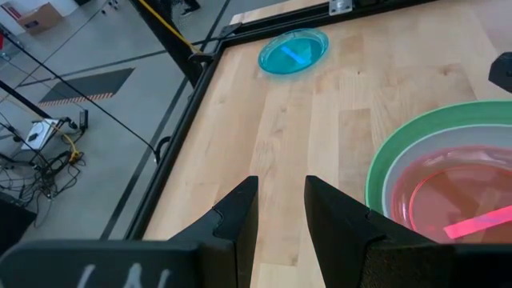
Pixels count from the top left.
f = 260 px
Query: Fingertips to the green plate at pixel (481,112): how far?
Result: approx. 33.2 centimeters
